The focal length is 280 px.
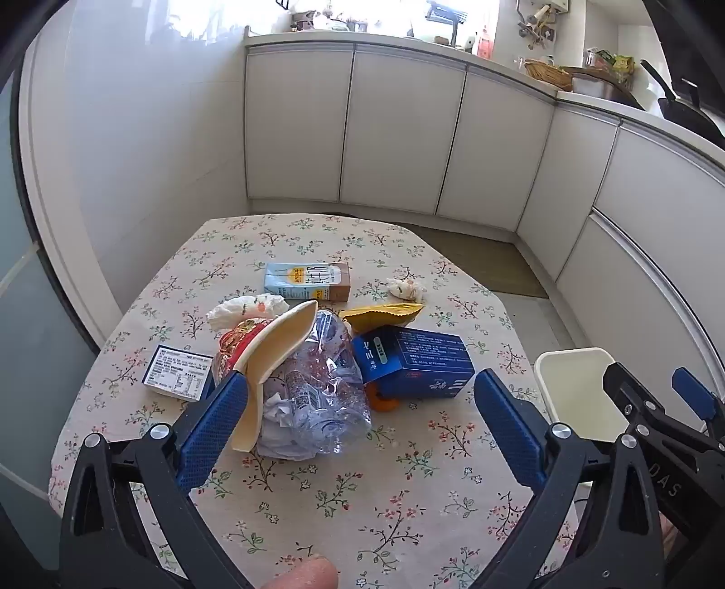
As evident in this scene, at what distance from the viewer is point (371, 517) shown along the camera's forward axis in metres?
0.19

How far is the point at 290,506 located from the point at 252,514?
0.121ft

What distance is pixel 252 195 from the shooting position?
1.07 m

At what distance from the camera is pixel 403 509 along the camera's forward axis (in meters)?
0.20

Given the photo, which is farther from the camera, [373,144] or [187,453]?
[373,144]

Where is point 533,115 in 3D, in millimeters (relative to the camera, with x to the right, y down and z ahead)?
(670, -708, 768)

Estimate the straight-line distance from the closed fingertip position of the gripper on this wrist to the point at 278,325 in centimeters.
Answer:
10.5

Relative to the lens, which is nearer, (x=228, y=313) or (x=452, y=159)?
(x=228, y=313)

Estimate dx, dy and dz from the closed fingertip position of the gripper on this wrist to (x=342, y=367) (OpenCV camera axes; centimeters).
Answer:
(-1.7, 2.8, 10.9)

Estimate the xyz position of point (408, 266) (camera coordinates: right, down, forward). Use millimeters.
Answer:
(82, -52, 487)

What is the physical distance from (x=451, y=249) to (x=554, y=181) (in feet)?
1.71

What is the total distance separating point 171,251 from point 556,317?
4.113 ft

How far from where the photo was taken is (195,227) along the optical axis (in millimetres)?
727

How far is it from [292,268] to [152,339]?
0.742ft

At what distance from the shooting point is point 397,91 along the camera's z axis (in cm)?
78.4

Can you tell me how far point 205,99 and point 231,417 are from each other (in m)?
0.89

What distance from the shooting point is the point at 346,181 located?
3.387ft

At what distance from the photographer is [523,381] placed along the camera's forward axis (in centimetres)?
31.7

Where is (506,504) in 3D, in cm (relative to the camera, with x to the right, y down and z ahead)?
(14.7, 21.3, 19.7)

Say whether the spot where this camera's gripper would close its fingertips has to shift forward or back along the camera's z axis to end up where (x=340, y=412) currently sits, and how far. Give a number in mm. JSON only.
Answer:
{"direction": "forward", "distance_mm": 62}

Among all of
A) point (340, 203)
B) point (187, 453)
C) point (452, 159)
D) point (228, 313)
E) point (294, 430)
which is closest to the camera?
point (187, 453)

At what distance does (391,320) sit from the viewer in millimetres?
263

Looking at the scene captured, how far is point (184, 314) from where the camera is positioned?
342 millimetres

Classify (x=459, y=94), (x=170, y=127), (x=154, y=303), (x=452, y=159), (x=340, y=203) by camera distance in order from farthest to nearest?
(x=340, y=203)
(x=452, y=159)
(x=459, y=94)
(x=170, y=127)
(x=154, y=303)

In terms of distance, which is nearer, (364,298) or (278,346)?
(278,346)

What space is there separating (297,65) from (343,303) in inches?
35.66

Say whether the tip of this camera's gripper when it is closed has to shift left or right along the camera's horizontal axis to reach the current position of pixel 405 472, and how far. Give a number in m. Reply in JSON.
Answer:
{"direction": "right", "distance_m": 0.042}
